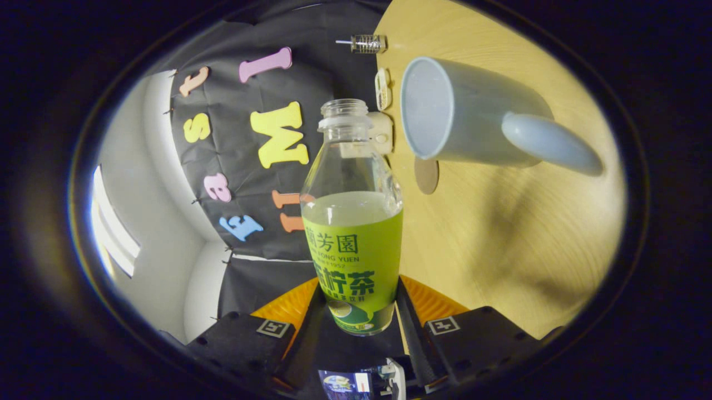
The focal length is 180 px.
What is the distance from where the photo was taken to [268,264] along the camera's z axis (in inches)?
43.34

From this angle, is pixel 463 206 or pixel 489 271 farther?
pixel 463 206

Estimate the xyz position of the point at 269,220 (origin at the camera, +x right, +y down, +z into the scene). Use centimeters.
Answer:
(-57.6, 12.2, 102.0)

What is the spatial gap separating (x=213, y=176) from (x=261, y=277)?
842 mm

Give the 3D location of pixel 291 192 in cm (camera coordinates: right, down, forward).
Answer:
(-36.7, -6.9, 89.9)

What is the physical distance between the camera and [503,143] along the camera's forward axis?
63 mm

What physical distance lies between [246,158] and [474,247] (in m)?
1.006

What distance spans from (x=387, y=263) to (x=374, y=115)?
0.467 m

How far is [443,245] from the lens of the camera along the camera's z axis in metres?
0.264

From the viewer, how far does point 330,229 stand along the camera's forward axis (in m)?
0.083

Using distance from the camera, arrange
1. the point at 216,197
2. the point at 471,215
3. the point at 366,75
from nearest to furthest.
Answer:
the point at 471,215 → the point at 366,75 → the point at 216,197

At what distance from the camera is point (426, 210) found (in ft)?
1.123

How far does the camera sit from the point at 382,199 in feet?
0.284

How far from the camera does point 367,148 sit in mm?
93

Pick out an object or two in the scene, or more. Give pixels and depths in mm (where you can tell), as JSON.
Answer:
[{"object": "open juice bottle", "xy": [352, 222], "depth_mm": 83}, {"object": "grey cup", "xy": [461, 111]}]

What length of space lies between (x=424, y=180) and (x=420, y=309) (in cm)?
30.6

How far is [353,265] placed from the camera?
88 mm

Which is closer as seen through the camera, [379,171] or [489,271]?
[379,171]
